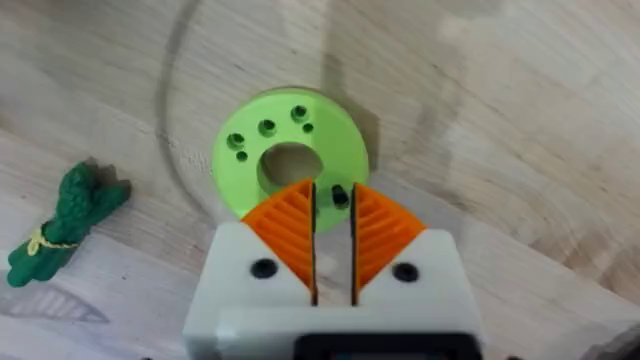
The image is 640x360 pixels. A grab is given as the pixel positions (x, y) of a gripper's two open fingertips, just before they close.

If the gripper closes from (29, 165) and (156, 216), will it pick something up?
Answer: Yes

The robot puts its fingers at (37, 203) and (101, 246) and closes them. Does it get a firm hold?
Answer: Yes

